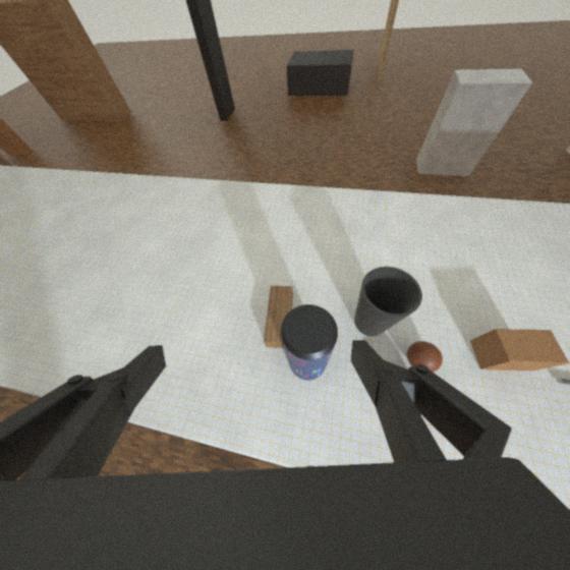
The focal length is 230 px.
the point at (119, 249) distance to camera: 45.8 centimetres
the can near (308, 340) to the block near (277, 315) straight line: 13.2 centimetres
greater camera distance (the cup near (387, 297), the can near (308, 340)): The cup
